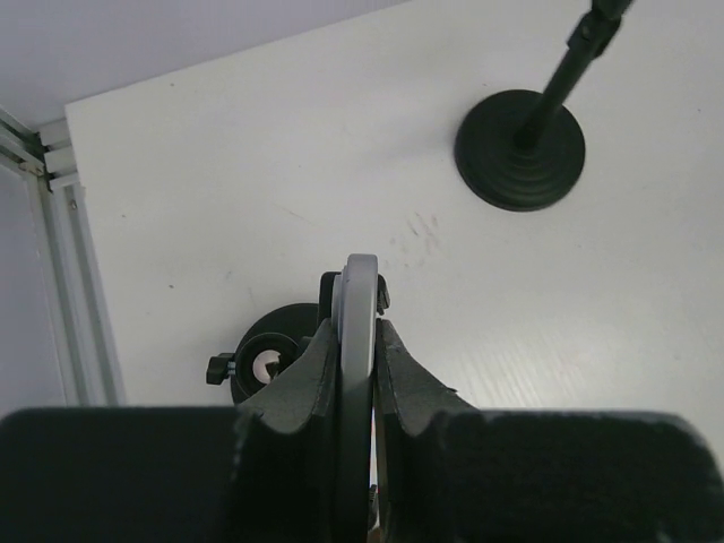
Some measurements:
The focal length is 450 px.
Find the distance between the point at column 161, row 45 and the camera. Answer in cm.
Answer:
Close to 39.1 centimetres.
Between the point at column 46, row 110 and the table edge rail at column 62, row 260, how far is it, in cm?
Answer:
The distance is about 14.2 centimetres.
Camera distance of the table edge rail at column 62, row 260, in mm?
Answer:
Its depth is about 402 millimetres.
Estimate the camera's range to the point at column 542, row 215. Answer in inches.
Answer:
I'd estimate 15.0 inches.
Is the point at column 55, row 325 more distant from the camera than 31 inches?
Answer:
No.
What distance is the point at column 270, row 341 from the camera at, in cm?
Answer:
About 28.7 centimetres.
